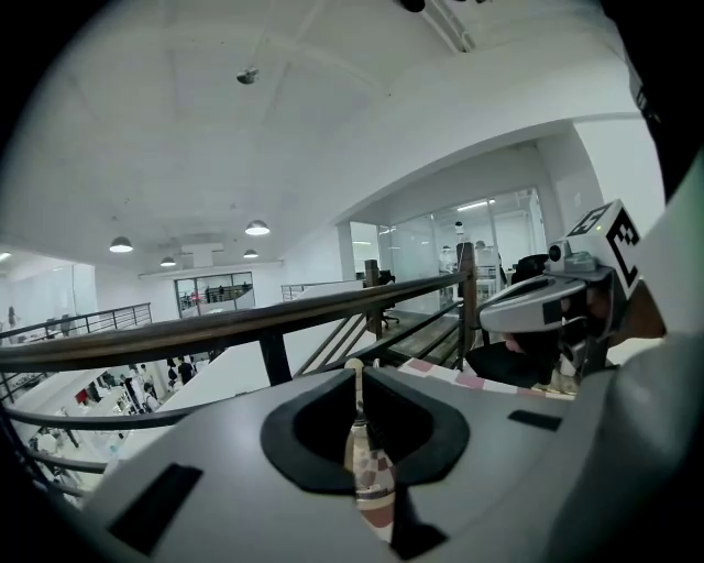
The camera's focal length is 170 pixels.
**How far is pixel (371, 326) located from pixel (349, 332)? Use metres. No need to be exact.**
around 0.4 m

**Does pixel (474, 382) fall at a range of less than 0.2 m from the camera?**
nope

**How much is the distance from pixel (455, 159) to pixel (474, 382)? Use metres. No need to be exact.**
around 1.9 m

**Give me the range from the camera to pixel (349, 332). Use metres. No need to be exact.**
around 2.3 m

**Tell me the depth offset from pixel (347, 221) to pixel (361, 241). Use metres. No need to be exact.**
around 0.9 m

**What's the distance to pixel (371, 326) from the camera position? Use metres. No need to be exact.**
around 2.6 m

**hey which is further back, pixel (362, 242) or pixel (455, 159)**
pixel (362, 242)

